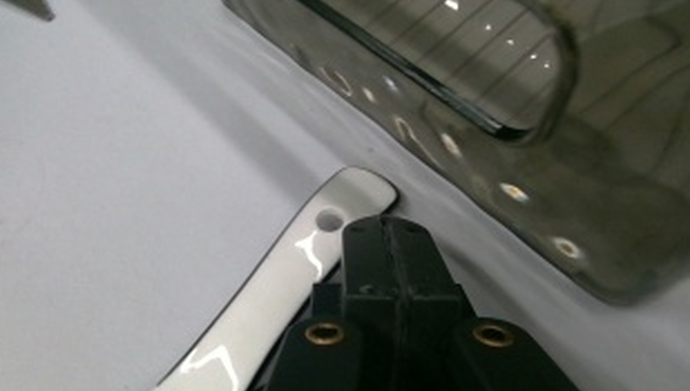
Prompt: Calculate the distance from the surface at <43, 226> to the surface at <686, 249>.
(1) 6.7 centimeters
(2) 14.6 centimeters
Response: (2)

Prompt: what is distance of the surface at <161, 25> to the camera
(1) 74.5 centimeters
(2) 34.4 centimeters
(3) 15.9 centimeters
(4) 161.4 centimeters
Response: (3)

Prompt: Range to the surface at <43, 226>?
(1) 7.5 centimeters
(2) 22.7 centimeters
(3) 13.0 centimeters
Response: (3)

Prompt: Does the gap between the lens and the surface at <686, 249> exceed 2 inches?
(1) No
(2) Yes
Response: (2)

